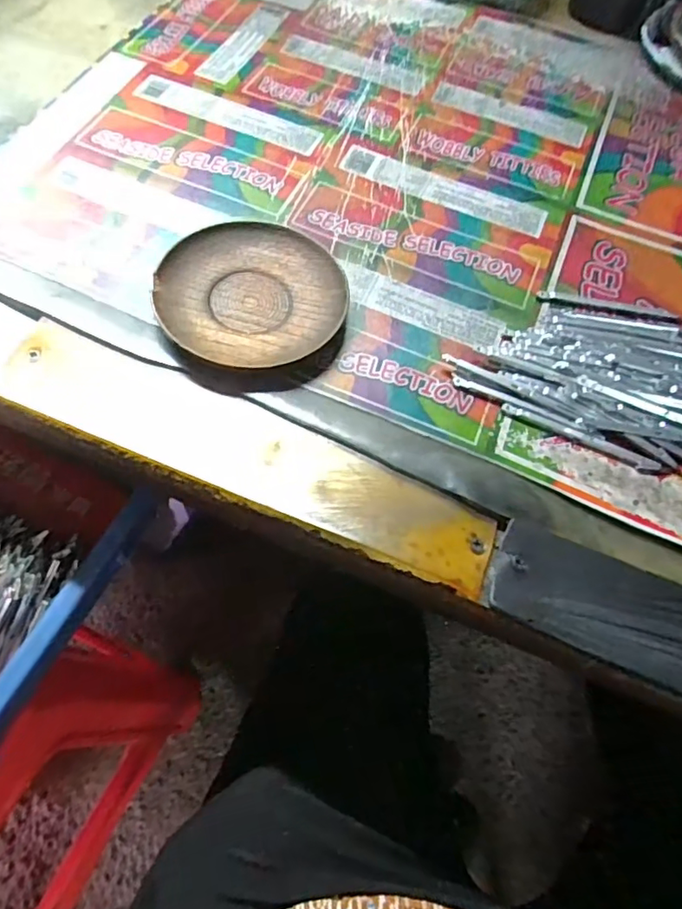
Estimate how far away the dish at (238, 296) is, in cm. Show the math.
Edge pixels: (150, 296), (349, 296)
True size ≈ 12.4 cm
Size in the image = 349 - 150 = 199 px
Focal length ≈ 570 px
Depth = focal length · true size / size in the image = 570 · 12.4 / 199 = 35.5 cm
